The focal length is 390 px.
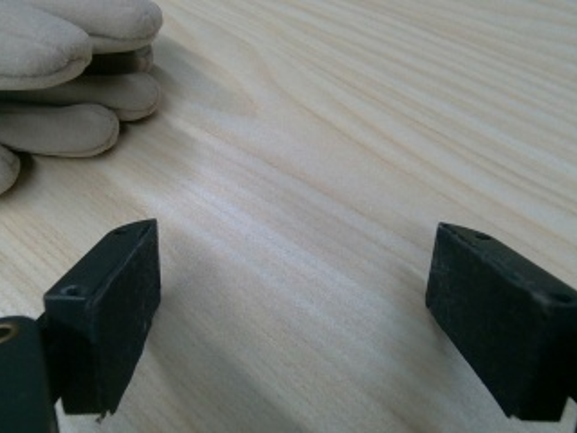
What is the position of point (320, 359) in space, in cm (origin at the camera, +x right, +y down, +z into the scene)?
(0.8, 3.7, 10.1)

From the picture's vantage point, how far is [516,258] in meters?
0.079

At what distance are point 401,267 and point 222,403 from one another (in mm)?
61

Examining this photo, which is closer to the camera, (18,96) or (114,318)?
(114,318)

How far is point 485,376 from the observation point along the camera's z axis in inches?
3.07

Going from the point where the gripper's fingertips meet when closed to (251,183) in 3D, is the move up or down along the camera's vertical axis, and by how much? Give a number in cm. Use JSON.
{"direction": "up", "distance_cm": 1.9}

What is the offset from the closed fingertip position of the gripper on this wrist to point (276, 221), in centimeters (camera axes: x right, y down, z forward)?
(-0.3, -0.7, 0.7)

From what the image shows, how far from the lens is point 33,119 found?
114mm

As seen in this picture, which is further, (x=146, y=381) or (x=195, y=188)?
(x=195, y=188)

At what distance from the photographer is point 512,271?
7.4 cm

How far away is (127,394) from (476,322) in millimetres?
81

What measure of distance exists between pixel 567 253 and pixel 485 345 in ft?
0.207

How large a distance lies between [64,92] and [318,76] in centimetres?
9.0

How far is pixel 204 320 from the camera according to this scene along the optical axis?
0.104 metres

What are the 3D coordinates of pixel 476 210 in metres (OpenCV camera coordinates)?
(0.058, -0.002, 0.127)

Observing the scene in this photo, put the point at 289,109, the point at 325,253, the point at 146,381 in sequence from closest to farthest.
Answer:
the point at 146,381 < the point at 325,253 < the point at 289,109

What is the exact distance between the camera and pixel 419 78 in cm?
15.4

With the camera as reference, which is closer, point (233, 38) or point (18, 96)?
point (18, 96)

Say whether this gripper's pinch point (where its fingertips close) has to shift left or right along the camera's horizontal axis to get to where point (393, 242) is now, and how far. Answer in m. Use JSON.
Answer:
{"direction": "right", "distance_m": 0.032}

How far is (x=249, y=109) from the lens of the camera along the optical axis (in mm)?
140

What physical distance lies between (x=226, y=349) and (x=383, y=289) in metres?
0.046

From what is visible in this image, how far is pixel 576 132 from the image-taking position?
0.476 feet

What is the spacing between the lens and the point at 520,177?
13.4 centimetres

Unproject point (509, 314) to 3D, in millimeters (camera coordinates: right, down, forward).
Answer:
(39, 17, 72)

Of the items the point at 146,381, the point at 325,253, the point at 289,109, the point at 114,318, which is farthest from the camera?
the point at 289,109

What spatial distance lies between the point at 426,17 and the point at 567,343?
0.150 meters

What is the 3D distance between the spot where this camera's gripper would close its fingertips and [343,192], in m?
0.028
